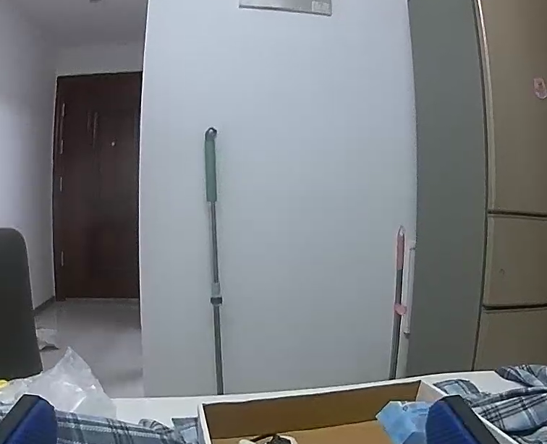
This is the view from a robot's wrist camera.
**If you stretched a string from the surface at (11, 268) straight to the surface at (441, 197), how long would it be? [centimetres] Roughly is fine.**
124

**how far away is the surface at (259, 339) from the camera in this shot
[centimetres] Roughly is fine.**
148

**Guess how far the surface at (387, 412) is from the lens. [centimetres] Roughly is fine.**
31

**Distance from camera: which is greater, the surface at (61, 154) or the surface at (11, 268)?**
surface at (61, 154)

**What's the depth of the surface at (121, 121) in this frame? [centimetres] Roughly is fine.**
389

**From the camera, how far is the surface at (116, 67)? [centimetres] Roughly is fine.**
386

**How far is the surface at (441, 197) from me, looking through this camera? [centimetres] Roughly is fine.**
134

